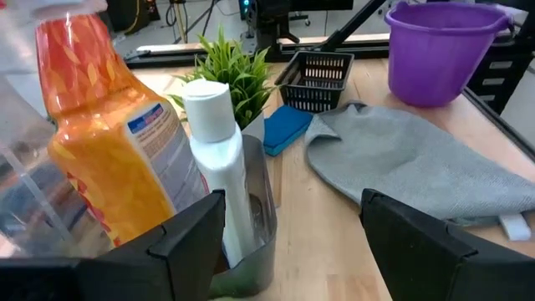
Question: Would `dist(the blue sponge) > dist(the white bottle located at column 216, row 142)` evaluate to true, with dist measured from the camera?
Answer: yes

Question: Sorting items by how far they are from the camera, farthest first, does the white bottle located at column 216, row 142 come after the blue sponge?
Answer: yes

